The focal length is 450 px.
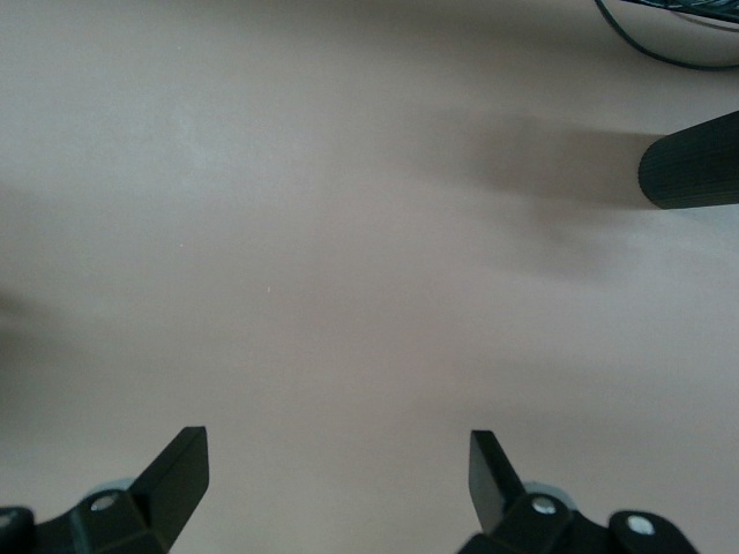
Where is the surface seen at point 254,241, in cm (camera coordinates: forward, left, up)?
(59.7, 15.7, 4.9)

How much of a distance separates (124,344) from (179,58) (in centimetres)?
39.1

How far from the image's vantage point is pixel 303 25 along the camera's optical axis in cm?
56.8

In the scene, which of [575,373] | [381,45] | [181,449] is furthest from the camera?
[575,373]

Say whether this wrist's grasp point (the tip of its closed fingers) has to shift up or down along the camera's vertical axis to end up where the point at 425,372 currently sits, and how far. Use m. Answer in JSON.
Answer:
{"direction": "down", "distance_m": 0.068}

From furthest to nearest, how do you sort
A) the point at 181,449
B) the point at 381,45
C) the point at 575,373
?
the point at 575,373 → the point at 381,45 → the point at 181,449

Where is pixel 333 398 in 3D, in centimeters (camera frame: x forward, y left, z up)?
(61.6, 5.4, -16.6)

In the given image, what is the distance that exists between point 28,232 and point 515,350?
2.233 feet

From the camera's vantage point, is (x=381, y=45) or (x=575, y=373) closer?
(x=381, y=45)

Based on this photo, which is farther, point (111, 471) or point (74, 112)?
point (111, 471)

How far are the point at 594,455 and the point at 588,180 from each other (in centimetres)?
37.7

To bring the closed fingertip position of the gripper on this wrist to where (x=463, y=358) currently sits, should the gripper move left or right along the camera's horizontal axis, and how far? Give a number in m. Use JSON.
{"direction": "right", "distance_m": 0.135}

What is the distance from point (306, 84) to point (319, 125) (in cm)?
5.4

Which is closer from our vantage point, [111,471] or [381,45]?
[381,45]

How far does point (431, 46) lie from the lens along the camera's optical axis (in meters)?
0.567

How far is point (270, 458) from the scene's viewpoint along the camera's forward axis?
2.056 ft

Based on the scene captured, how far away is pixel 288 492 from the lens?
0.631m

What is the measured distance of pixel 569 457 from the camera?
61.8 centimetres

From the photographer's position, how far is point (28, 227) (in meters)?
0.600

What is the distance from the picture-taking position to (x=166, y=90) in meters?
0.579

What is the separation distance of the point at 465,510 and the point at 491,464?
585mm

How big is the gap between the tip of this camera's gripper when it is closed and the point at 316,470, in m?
0.513

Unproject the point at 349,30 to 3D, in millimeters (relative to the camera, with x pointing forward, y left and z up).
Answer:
(567, 30, 318)

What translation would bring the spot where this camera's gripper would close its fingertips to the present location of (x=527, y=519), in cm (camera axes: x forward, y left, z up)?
(-6.4, -4.6, 0.5)

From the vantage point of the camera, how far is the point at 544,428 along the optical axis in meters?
0.615

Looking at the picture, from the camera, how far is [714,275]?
23.22 inches

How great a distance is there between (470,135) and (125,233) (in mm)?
478
